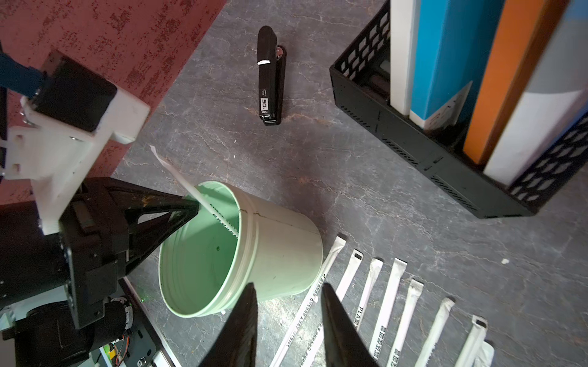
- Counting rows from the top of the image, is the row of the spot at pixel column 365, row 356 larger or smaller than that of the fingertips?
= larger
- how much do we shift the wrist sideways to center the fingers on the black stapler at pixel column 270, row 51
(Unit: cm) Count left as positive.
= +3.6
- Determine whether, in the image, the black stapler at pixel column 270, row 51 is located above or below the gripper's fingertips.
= above
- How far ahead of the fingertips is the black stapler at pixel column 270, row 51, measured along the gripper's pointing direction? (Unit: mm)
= 338
